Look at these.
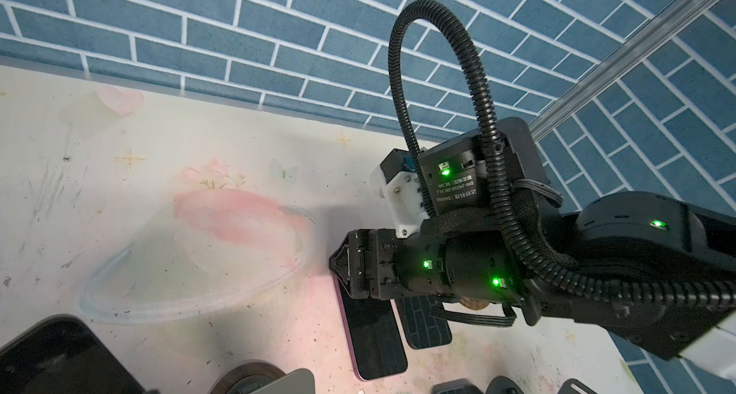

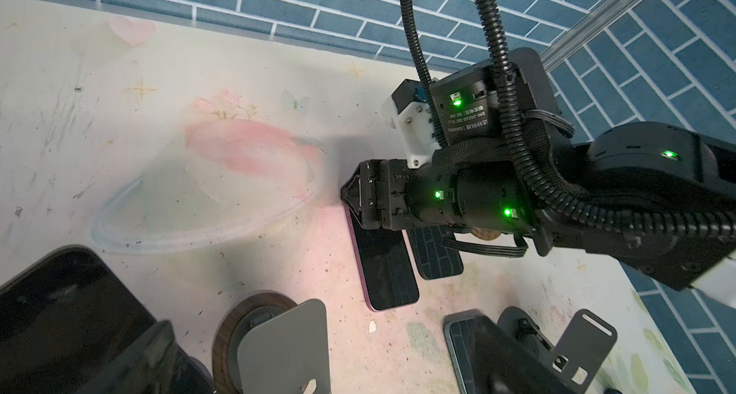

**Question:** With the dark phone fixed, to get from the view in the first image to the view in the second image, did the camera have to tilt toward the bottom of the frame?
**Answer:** yes

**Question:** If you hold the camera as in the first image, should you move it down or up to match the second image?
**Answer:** down

